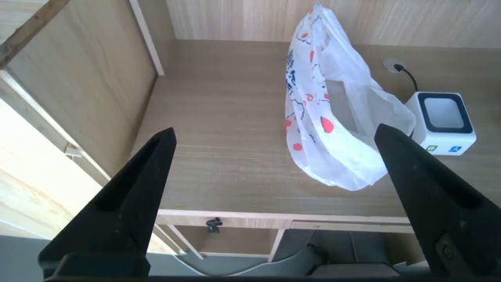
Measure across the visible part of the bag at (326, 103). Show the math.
Actual size ≈ 27.9 cm
Edges: (288, 54), (383, 175)
Size in pixels = √((383 − 288)² + (175 − 54)²) = 154 px
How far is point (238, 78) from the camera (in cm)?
59.3
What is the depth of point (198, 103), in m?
0.55
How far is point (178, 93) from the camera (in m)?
0.57
